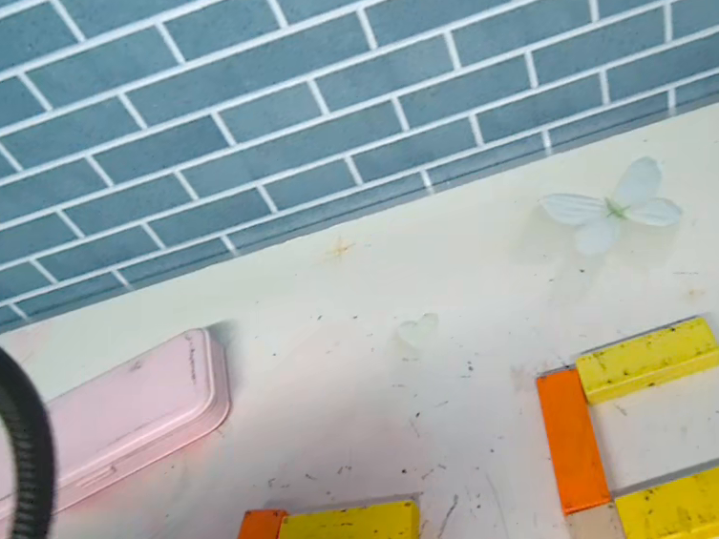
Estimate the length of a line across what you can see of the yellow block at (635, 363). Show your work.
True span ≈ 9.0 cm
Opposite edges: (581, 381), (714, 338)
Span in the image = sqrt((714 - 581)^2 + (381 - 338)^2) = 140 px
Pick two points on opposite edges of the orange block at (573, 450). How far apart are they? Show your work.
True span ≈ 8.5 cm
Opposite edges: (555, 373), (588, 508)
Span in the image = sqrt((588 - 555)^2 + (508 - 373)^2) = 139 px
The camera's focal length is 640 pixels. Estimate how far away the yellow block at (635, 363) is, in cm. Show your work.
Depth = focal length * true span / span in the image = 640 * 9.0 / 140 = 41.1 cm
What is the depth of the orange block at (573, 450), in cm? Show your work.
Depth = focal length * true span / span in the image = 640 * 8.5 / 139 = 39.1 cm
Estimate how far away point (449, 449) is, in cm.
44.2
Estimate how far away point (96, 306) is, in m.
0.65
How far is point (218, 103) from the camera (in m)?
0.57
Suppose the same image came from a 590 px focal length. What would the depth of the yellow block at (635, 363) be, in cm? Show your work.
Depth = focal length * true span / span in the image = 590 * 9.0 / 140 = 37.9 cm
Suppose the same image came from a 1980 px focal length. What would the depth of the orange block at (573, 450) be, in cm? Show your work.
Depth = focal length * true span / span in the image = 1980 * 8.5 / 139 = 121.1 cm
